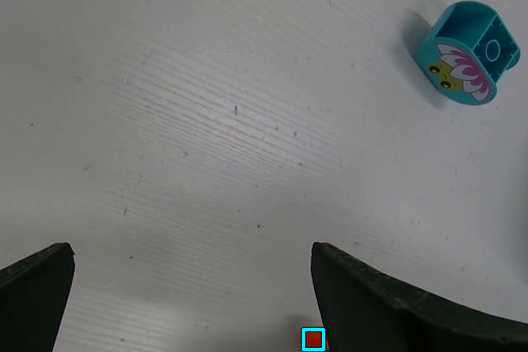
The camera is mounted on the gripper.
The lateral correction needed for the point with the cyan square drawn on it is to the right.
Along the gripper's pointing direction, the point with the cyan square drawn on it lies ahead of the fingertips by 2 centimeters.
